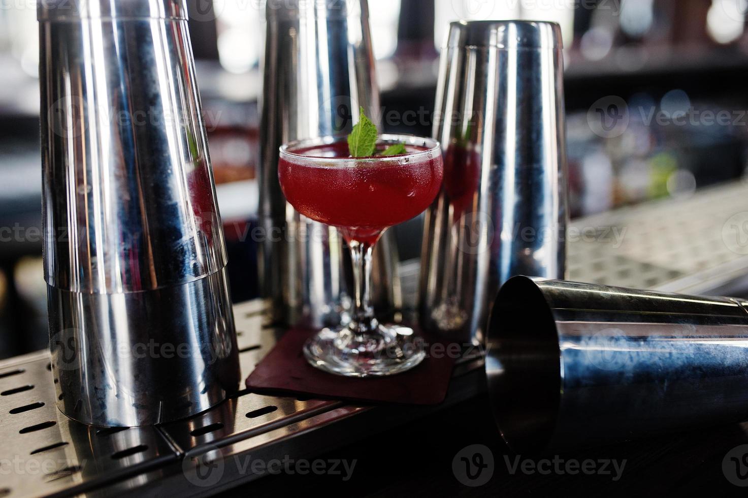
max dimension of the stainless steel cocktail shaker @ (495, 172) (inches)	7
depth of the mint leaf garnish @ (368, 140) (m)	0.54
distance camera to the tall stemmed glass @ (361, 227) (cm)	57
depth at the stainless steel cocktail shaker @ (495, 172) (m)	0.59
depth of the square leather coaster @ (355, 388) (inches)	22
